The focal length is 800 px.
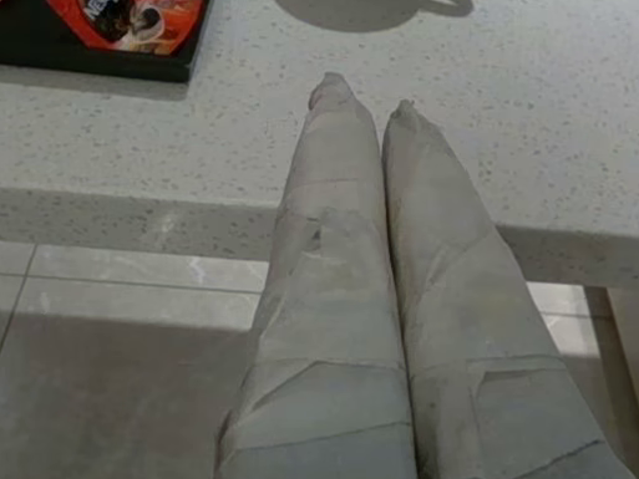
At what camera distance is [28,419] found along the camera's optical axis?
116.4cm

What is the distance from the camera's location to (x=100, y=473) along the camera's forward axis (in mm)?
1133

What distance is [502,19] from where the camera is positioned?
44.2 centimetres

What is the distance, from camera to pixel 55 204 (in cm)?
33.8

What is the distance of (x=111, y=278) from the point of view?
4.307 ft

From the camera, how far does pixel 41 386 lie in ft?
3.92

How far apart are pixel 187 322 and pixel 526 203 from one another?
0.98m

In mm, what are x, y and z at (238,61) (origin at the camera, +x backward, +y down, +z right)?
(-393, -88, -40)

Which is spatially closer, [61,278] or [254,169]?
[254,169]

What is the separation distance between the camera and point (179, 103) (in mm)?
369

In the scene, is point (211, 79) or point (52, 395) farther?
point (52, 395)

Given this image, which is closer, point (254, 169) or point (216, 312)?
point (254, 169)

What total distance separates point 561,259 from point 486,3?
165 mm

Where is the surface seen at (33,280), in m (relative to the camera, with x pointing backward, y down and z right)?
(-1.295, 0.064, -0.459)

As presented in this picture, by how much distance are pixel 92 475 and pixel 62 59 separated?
885mm

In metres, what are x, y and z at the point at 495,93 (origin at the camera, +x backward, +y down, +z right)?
(-0.404, -0.074, 0.088)

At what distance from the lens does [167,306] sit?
4.254ft

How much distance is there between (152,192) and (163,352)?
3.108ft

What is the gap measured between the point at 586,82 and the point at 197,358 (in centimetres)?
93.2

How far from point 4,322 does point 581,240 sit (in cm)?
107.9

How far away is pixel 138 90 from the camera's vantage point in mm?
371
